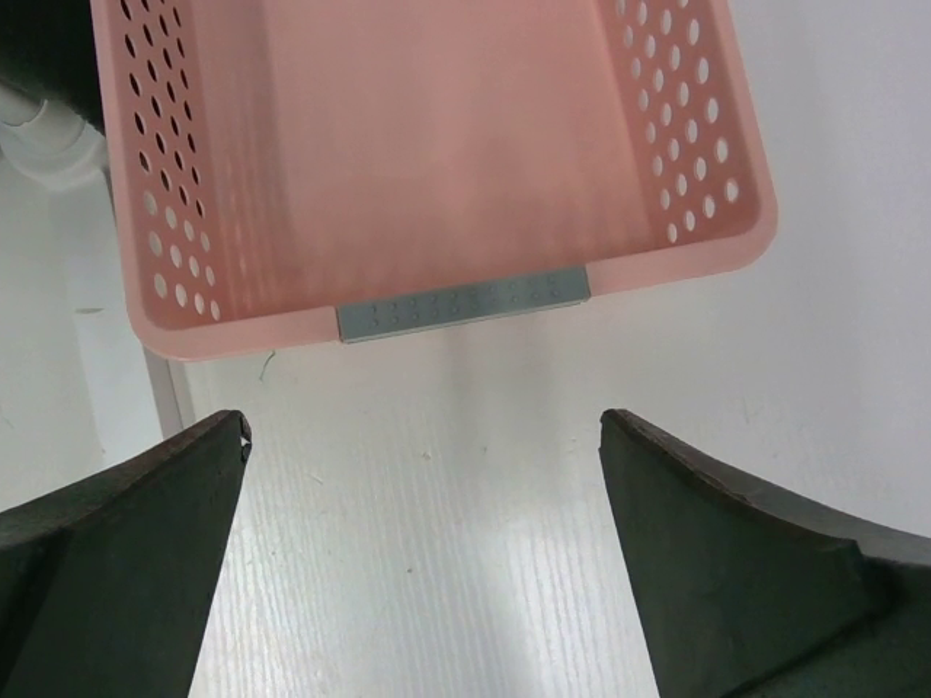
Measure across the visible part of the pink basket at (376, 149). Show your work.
Physical size ≈ 20.8 cm
Edge pixels: (114, 183), (752, 109)
Apparent size = √((752 - 114)² + (183 - 109)²) = 642 px
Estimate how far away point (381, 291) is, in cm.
28.1
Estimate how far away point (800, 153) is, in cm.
28.4
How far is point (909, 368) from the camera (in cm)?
27.1
